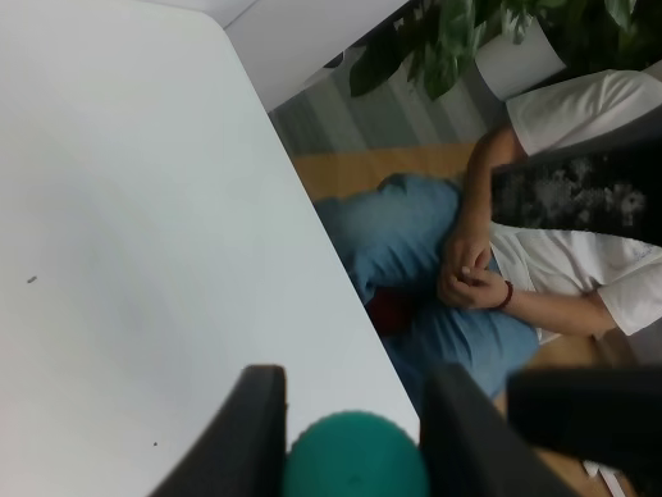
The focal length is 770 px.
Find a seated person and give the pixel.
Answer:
(530, 251)

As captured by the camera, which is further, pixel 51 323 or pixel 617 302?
pixel 617 302

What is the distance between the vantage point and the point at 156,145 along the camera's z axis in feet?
1.912

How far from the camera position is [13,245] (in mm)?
442

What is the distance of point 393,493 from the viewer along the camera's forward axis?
3.86 inches

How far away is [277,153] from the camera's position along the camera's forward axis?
28.09 inches

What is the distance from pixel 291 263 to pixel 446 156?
1.551 metres

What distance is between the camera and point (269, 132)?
2.361ft

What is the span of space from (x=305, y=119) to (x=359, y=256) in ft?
2.881

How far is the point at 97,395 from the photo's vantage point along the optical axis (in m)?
0.442

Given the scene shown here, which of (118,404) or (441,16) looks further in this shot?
(441,16)

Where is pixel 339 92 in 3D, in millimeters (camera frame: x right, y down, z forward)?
(27, -462, 2296)

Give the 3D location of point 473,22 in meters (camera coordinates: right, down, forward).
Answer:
(0.273, -0.435, 1.490)

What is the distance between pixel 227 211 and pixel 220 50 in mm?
183

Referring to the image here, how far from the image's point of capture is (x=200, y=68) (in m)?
0.674

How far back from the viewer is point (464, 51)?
5.018 feet

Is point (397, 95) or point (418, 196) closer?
point (418, 196)

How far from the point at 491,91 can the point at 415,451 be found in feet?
11.694
